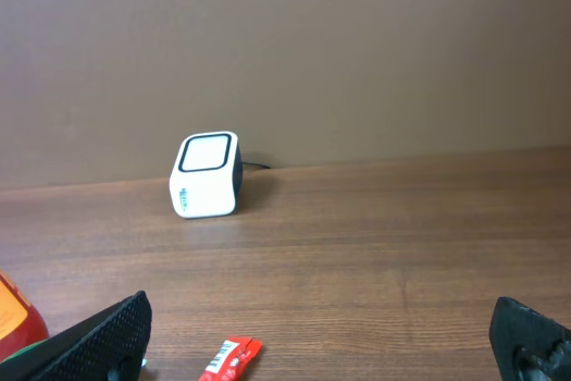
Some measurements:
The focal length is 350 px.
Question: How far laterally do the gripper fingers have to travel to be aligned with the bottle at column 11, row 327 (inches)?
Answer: left 9.5 inches

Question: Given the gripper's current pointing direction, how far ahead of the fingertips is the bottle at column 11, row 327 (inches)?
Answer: 5.0 inches

